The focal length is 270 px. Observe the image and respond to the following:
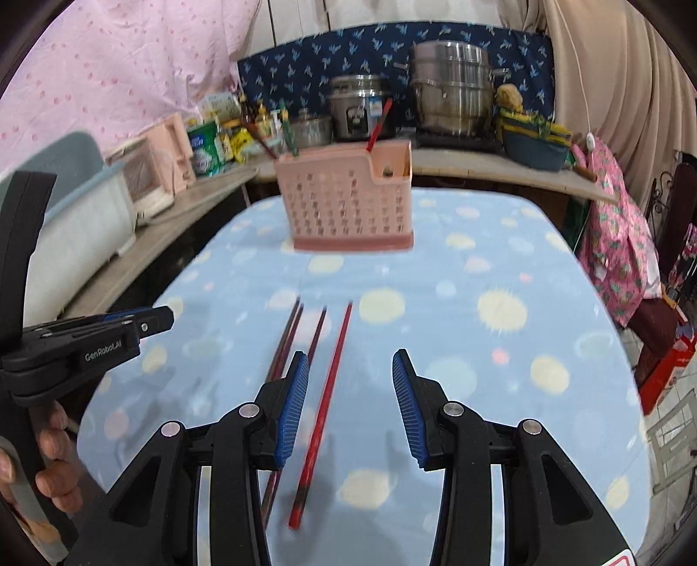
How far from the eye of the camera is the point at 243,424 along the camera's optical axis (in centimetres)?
6.9

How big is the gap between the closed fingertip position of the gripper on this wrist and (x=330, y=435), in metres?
0.111

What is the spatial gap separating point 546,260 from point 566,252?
0.217 feet

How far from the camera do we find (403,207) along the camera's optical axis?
34.4 cm

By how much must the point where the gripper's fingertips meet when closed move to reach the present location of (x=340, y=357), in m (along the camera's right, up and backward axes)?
(-0.011, -0.027, -0.131)

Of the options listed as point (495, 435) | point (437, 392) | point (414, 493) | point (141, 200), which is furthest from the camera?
point (141, 200)

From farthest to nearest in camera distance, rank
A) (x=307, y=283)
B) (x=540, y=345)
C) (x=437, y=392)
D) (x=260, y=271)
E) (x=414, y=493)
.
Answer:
1. (x=260, y=271)
2. (x=307, y=283)
3. (x=540, y=345)
4. (x=414, y=493)
5. (x=437, y=392)

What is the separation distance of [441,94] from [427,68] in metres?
0.100

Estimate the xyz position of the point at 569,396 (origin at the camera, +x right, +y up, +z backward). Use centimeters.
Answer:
(20.6, -9.8, -17.7)

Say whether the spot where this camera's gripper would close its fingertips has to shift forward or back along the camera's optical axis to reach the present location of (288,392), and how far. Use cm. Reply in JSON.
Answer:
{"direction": "back", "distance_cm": 3.9}

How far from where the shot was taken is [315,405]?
0.736 ft

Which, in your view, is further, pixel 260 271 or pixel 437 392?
pixel 260 271

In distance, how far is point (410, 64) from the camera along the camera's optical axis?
0.626 meters

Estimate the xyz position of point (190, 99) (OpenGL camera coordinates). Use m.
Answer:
(-0.680, 0.821, -0.770)

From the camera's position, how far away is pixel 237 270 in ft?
1.322

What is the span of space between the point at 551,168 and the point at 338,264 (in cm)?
71.7

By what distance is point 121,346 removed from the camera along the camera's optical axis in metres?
0.099

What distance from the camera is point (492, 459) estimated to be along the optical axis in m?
0.061

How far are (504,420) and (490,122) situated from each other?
2.940ft

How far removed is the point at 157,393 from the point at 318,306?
0.227 metres

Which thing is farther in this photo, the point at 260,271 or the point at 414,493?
the point at 260,271

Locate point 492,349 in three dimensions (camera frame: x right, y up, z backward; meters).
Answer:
(0.141, -0.057, -0.238)

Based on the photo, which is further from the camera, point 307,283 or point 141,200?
point 141,200

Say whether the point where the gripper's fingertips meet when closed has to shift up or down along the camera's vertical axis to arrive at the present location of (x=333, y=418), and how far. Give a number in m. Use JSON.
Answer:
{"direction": "down", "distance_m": 0.071}

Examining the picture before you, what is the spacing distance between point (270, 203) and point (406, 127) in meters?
0.825

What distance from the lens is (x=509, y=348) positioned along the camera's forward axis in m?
0.233

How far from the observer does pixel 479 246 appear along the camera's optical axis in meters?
0.368
